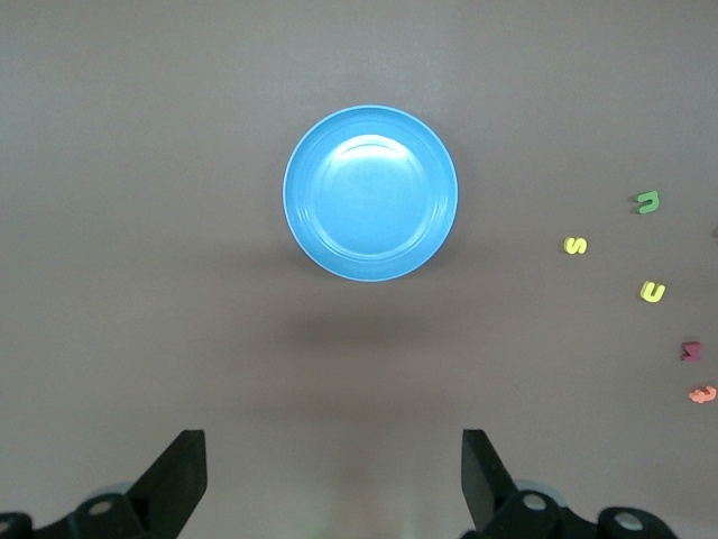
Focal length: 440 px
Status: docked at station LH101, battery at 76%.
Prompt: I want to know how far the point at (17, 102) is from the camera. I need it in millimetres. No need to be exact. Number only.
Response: 490

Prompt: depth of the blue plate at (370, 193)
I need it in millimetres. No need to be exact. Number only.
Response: 510

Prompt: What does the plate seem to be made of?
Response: It seems to be made of smooth, shiny plastic.

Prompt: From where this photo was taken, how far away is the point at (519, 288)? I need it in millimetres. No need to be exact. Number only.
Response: 545

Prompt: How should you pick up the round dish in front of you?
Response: Grip it gently by the rim and keep it level as you lift.

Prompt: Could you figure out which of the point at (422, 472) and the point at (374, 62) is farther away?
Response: point at (422, 472)

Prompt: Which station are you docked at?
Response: Station LH101.

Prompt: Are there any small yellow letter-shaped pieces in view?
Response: Yes, there are small yellow letter-shaped pieces on the right side.

